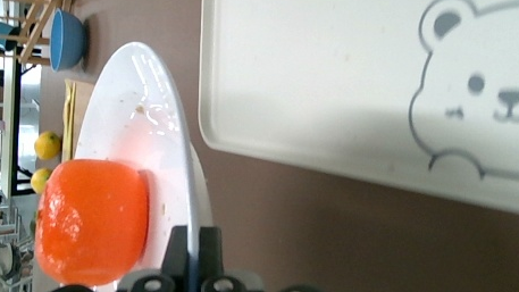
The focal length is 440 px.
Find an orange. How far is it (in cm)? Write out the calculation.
Pixel: (93, 205)
Endpoints: (38, 218), (147, 227)
Span in pixels = sqrt((147 - 38)**2 + (227 - 218)**2) = 109 px
Real span ~ 5.6 cm
Distance from the camera = focal length * real span / span in pixels = 440 * 5.6 / 109 = 22.6 cm
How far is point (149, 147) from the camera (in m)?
0.247
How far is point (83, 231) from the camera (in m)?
0.222
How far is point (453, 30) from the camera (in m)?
0.244
